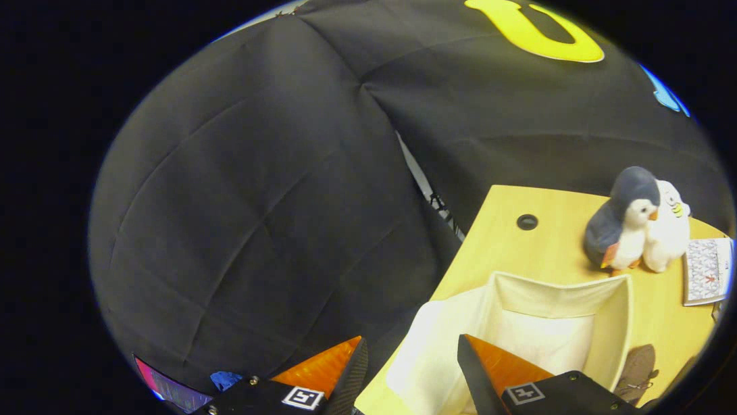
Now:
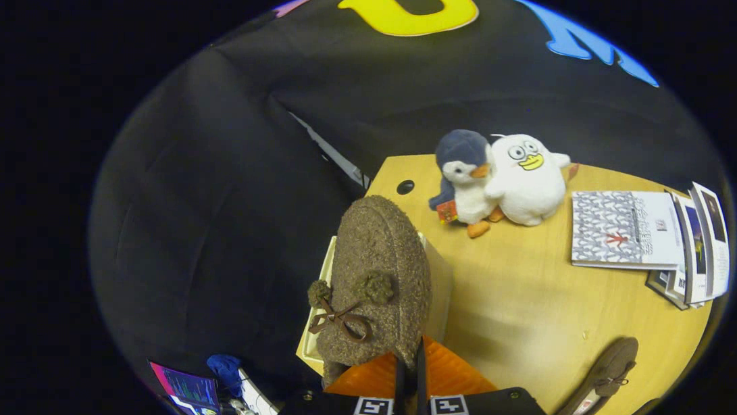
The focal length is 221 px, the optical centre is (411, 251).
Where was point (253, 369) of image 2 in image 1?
hidden
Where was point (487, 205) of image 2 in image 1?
[643, 249]
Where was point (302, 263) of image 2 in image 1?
[362, 293]
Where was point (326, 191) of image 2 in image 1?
[407, 211]
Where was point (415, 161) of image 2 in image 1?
[532, 194]
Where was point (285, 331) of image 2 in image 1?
hidden
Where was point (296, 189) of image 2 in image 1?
[377, 202]
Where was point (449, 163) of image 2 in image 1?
[638, 200]
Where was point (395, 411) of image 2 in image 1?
on the gripper
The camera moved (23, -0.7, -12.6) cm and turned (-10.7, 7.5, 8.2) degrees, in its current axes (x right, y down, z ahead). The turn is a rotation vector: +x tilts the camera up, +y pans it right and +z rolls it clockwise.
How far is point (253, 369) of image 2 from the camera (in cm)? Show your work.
Match in image 1: hidden, so can't triangulate
Depth ≈ 75.5 cm
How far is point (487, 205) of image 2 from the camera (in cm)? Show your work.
Match in image 1: (643, 249)
Lens distortion: too large to triangulate
Depth ≈ 40.0 cm
